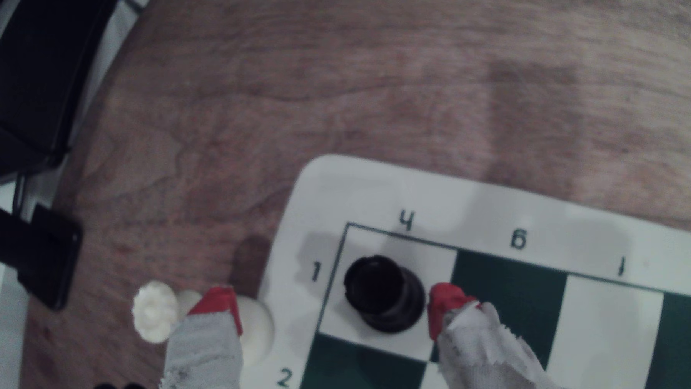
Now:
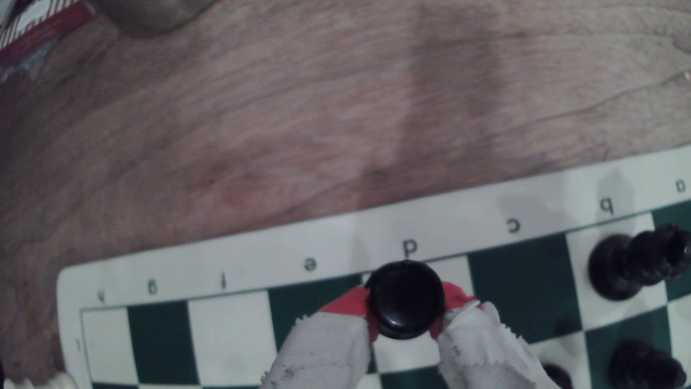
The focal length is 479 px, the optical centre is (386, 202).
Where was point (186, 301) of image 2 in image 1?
[566, 273]
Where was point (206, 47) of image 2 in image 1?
[614, 10]
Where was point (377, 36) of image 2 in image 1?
out of view
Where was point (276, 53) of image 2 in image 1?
[687, 63]
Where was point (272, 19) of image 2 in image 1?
[679, 28]
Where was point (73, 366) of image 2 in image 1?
[277, 297]
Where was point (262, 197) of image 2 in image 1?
[675, 194]
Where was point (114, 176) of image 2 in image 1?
[476, 77]
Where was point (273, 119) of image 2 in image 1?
[688, 124]
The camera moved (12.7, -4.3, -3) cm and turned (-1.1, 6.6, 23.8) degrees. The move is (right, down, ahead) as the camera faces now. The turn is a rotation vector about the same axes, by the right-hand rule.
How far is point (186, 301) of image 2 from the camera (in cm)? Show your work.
Match in image 1: (566, 273)
Lens distortion: too large to triangulate
Depth by eye ≈ 17.7 cm
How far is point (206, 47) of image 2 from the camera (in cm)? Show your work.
Match in image 1: (614, 10)
Lens distortion: too large to triangulate
Depth by eye ≈ 20.8 cm
